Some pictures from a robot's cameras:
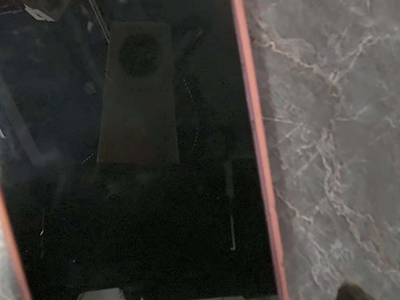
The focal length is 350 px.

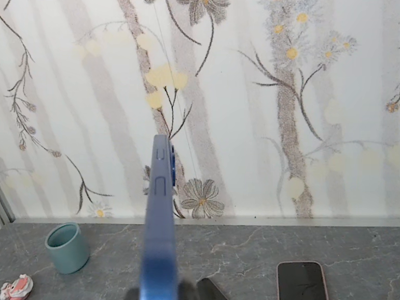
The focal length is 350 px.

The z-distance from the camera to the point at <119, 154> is 828mm.
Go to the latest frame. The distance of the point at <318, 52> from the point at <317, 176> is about 238mm.
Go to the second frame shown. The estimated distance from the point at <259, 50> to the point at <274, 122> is 139mm.
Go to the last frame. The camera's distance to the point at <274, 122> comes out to 709mm.
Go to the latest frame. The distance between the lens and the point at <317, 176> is 745mm.
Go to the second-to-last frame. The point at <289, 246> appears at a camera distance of 123mm.
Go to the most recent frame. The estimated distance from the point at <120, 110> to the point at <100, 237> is 289mm.
